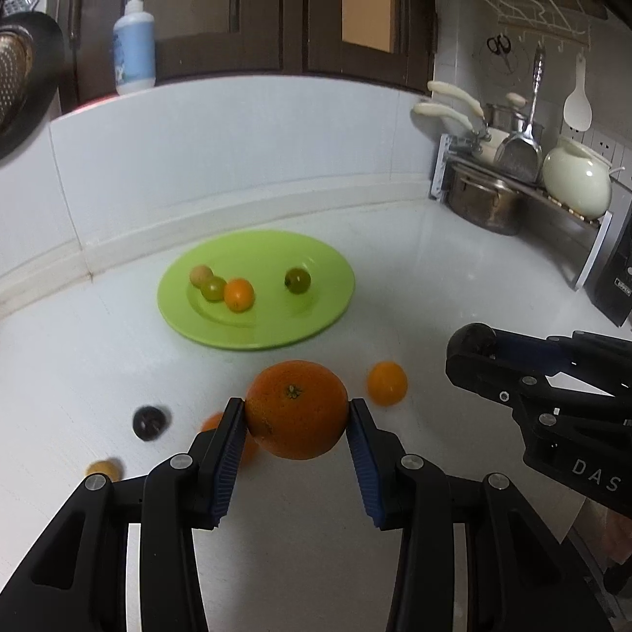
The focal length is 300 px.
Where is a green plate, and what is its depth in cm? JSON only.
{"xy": [281, 317], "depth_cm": 29.4}
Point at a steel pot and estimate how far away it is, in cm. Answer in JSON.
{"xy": [482, 198], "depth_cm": 47.0}
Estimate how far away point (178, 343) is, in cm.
27.5
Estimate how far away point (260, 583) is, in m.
0.13
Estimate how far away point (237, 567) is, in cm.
13.8
